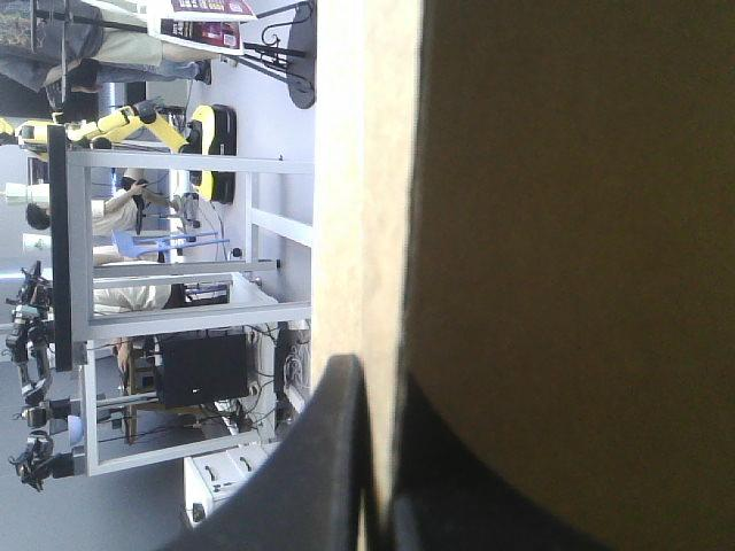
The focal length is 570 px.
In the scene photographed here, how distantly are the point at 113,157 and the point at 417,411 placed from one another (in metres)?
1.818

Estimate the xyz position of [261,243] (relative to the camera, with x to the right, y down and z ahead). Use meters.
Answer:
(-0.602, -0.019, 3.363)

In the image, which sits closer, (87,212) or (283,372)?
(87,212)

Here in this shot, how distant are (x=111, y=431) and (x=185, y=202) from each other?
1695mm

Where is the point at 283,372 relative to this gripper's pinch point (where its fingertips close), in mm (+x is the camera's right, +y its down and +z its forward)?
(-432, 646, 2943)

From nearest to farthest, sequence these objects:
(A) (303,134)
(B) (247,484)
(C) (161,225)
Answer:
1. (B) (247,484)
2. (A) (303,134)
3. (C) (161,225)

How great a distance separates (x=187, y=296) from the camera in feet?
11.936

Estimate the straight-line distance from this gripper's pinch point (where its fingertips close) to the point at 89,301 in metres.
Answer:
1.836

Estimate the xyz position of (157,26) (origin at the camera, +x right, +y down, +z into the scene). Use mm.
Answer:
(-767, -826, 2145)

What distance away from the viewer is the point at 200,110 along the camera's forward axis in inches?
145.42

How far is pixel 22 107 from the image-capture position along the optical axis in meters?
3.314

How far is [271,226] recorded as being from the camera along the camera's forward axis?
9.613 ft

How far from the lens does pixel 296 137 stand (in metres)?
2.682

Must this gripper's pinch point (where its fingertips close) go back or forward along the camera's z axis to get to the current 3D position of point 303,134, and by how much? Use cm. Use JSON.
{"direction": "forward", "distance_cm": 249.3}

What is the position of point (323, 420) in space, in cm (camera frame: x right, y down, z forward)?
(-0.6, 2.7, 8.9)

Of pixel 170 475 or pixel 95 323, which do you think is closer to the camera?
pixel 95 323

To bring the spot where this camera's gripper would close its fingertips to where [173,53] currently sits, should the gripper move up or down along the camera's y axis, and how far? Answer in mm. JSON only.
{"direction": "up", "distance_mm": 826}

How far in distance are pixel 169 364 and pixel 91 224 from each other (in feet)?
4.952

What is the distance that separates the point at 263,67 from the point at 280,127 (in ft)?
1.024

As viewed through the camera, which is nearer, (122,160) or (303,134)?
(122,160)

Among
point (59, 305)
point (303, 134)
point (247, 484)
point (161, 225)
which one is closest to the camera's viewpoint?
point (247, 484)

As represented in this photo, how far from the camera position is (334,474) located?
2.94 inches

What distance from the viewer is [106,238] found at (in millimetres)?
3842

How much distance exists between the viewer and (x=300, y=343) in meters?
2.962

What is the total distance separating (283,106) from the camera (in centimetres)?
280.6

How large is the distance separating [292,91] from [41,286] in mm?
1484

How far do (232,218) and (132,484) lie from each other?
66.07 inches
